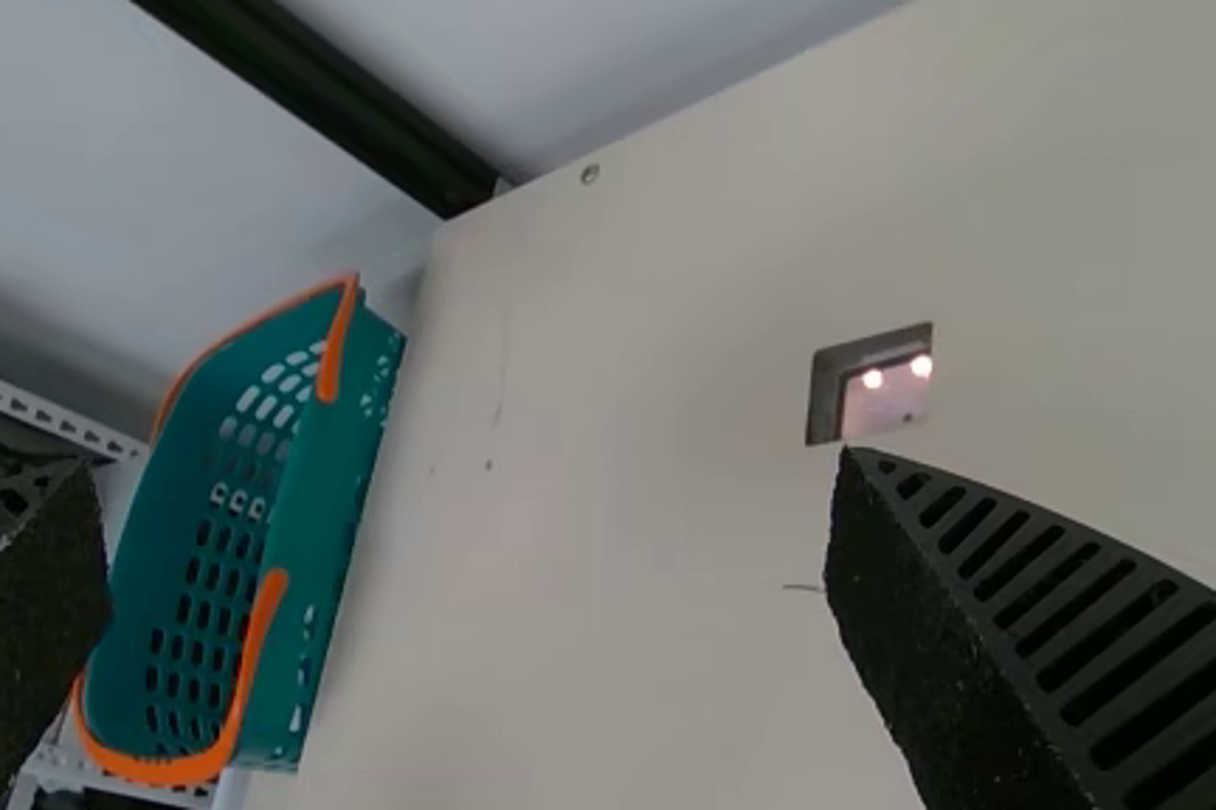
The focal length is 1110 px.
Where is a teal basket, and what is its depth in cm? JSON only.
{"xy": [201, 676], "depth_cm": 92.7}
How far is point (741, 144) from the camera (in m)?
0.626
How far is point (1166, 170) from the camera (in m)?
0.433
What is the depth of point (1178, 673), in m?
0.076
